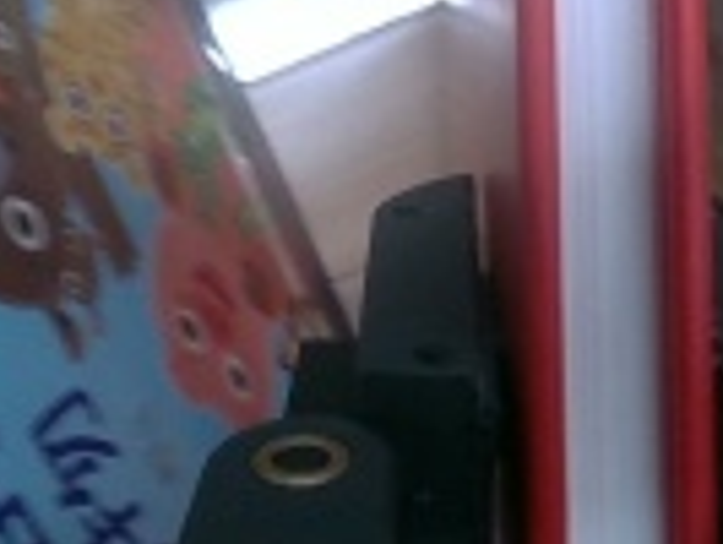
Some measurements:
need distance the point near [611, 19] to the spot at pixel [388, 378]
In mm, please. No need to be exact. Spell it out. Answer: twenty-eight millimetres
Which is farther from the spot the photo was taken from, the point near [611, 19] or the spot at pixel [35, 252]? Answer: the spot at pixel [35, 252]
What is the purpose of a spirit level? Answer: A spirit level is used to check whether a surface is perfectly horizontal or vertical.
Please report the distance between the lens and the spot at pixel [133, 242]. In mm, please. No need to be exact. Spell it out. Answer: two hundred thirty-three millimetres
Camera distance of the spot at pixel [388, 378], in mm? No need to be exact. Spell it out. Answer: eighty-two millimetres
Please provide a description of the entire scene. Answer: The blurry photo shows a dark gripper in the lower middle, extending into a narrow space with a pale surface behind it. On the left is a light blue surface with colorful cartoon characters and dark lettering, and on the right is an upright object with red outer edges and a white middle that resembles a book. A bright white area is visible at the top.
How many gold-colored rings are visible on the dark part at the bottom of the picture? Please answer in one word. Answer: One
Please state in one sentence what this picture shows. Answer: The picture shows a dark gripper between a colorful cartoon-illustrated surface and an upright red-and-white object that looks like a book.
